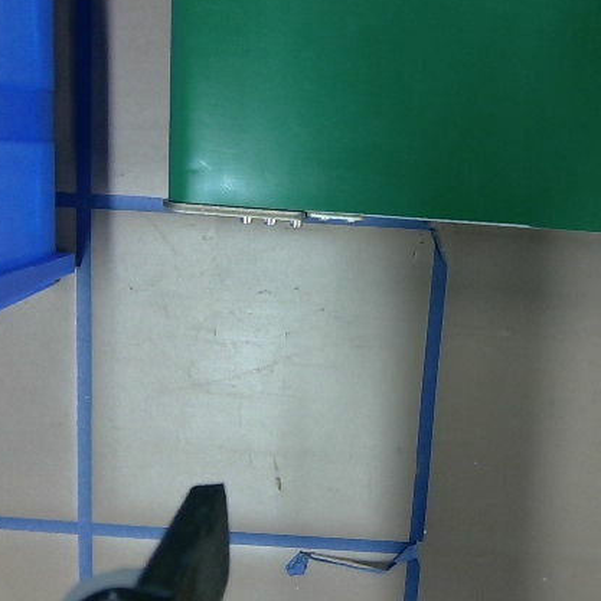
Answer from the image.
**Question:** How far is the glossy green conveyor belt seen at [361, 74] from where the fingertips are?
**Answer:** 264 millimeters, roughly.

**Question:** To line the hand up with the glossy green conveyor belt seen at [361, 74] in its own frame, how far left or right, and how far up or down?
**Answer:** It's 28 millimeters to the left and 134 millimeters up.

